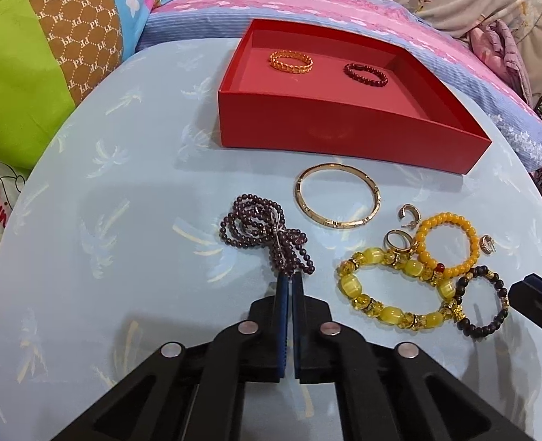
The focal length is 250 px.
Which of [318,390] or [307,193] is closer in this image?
[318,390]

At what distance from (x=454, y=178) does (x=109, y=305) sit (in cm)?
29.7

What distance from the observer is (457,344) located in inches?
4.51

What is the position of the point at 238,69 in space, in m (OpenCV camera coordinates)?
(-0.034, -0.145, 0.209)

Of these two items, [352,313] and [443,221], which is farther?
[443,221]

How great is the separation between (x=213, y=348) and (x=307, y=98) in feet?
0.474

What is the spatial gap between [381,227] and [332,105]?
0.289 feet

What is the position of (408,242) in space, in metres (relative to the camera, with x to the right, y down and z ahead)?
(0.094, 0.016, 0.153)

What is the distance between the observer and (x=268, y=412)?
0.097m

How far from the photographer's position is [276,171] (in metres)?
0.176

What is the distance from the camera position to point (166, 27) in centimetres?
34.0

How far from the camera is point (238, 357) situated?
67mm

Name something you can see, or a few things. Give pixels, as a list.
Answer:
- purple bead strand [267,231]

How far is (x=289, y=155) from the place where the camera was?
18.5 centimetres

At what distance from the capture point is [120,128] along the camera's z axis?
19.3 centimetres

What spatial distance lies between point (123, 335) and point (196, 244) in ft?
0.229

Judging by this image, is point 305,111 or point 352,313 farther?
point 305,111

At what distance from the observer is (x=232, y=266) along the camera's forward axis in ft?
0.450
